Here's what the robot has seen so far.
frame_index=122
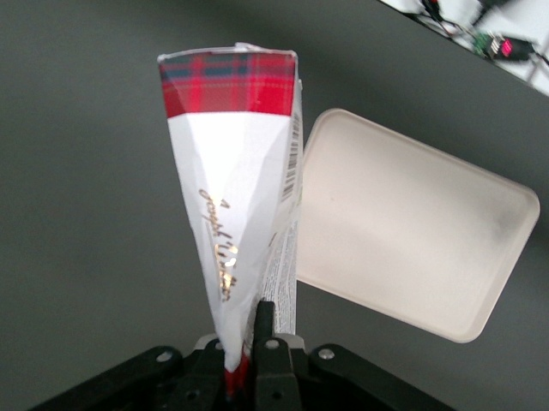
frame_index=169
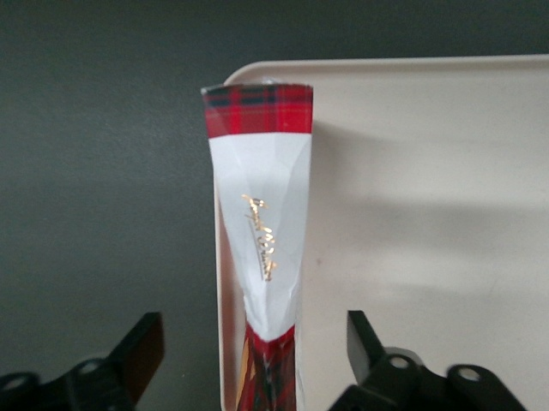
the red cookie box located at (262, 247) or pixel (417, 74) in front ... the red cookie box located at (262, 247)
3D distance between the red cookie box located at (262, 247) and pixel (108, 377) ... 6cm
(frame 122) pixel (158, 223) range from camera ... 52cm
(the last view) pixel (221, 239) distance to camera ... 23cm
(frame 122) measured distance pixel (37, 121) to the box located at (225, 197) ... 55cm
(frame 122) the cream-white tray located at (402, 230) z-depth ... 52cm
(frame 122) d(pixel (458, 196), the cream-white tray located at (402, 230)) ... 10cm
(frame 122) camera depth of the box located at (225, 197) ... 10cm
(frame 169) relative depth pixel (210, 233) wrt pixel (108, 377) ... 14cm
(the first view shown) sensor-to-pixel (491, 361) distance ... 55cm
